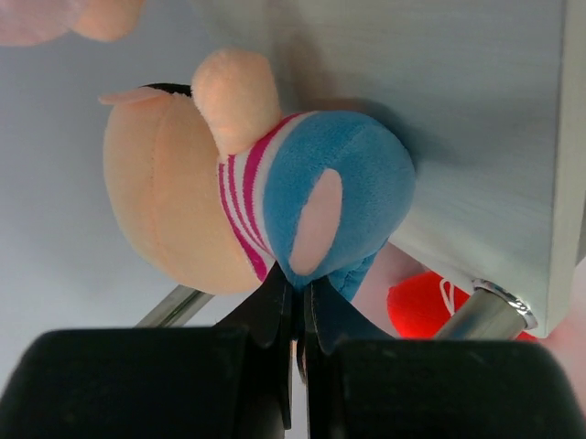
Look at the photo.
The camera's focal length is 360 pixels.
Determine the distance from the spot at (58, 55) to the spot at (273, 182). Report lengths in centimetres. 27
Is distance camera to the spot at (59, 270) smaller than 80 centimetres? Yes
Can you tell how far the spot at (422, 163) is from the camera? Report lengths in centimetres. 13
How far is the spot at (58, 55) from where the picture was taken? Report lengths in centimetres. 28
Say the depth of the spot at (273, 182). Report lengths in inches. 4
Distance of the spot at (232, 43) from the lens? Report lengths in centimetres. 19
